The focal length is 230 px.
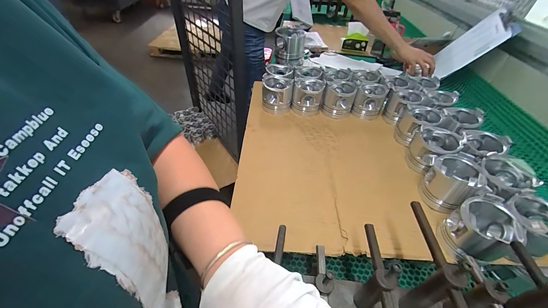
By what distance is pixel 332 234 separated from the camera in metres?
0.406

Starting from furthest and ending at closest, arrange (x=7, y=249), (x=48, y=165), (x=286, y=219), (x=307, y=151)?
(x=307, y=151)
(x=286, y=219)
(x=48, y=165)
(x=7, y=249)

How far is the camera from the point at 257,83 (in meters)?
0.803

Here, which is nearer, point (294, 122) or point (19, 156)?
point (19, 156)

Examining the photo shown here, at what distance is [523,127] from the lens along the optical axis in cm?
81.2

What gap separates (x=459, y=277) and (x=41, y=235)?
33.7 centimetres

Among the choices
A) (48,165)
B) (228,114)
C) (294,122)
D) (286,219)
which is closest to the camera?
(48,165)

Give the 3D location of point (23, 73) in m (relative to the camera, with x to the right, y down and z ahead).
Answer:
(-0.147, -0.047, 0.137)

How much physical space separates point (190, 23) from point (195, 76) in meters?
0.346

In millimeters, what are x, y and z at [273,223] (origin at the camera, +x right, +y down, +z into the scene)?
(0, 124, 415)

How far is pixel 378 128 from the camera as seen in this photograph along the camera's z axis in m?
0.650

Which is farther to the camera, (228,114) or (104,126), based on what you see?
(228,114)

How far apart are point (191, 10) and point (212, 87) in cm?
41.5

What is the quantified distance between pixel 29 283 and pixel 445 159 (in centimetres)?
59.0

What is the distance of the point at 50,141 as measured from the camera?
13.4cm

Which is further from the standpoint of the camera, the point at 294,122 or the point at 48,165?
the point at 294,122

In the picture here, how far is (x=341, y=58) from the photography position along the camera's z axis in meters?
1.261

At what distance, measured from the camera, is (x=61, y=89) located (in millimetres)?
147

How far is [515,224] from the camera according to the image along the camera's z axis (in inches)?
14.27

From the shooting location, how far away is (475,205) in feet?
1.301

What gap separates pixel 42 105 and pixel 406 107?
0.670 metres

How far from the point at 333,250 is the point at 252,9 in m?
1.038

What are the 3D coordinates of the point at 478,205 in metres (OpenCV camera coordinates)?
(0.346, 0.086, 0.394)
